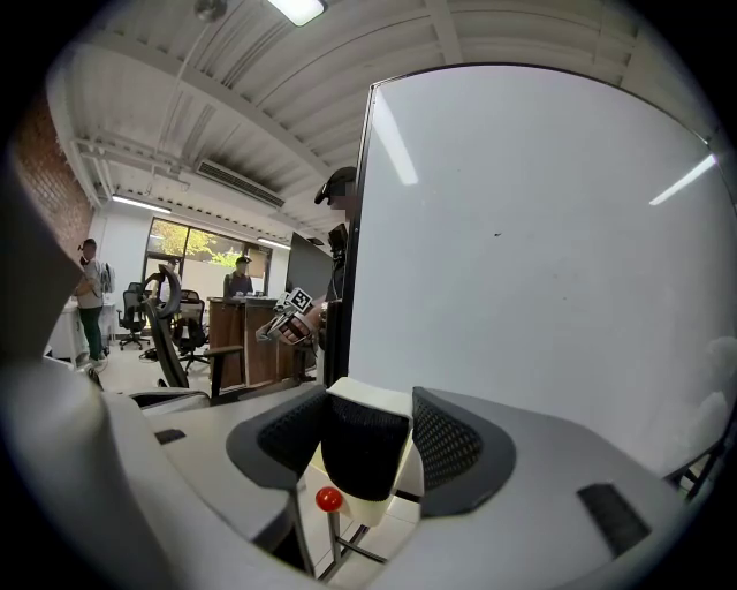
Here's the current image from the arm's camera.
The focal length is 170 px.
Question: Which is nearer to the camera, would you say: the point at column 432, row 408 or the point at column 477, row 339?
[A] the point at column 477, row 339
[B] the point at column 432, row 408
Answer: B

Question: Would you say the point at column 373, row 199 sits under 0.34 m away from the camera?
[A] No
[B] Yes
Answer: B

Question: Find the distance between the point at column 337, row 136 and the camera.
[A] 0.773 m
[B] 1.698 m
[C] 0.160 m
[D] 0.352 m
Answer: B

